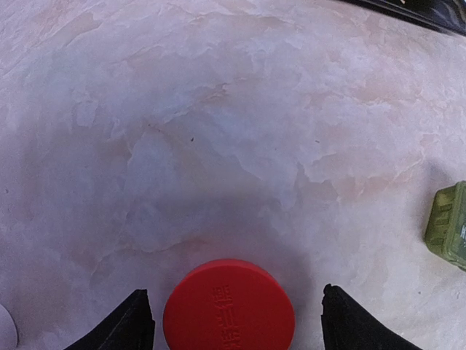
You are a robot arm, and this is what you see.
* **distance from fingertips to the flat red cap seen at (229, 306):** 8 millimeters
